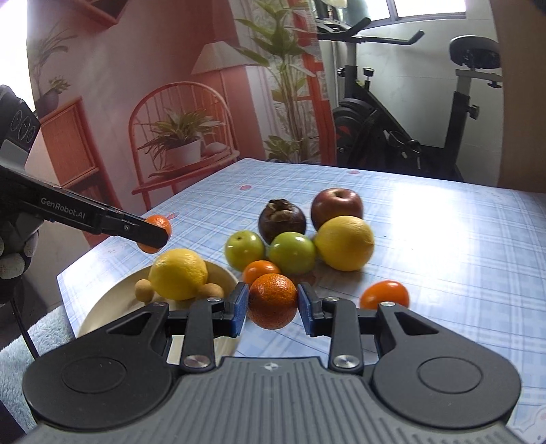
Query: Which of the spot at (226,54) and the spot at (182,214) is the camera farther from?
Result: spot at (226,54)
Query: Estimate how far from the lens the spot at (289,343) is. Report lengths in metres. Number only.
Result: 0.200
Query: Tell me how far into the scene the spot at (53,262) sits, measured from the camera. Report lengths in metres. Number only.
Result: 0.836
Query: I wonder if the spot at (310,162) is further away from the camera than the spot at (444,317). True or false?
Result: True.
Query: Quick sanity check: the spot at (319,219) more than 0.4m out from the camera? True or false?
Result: False.
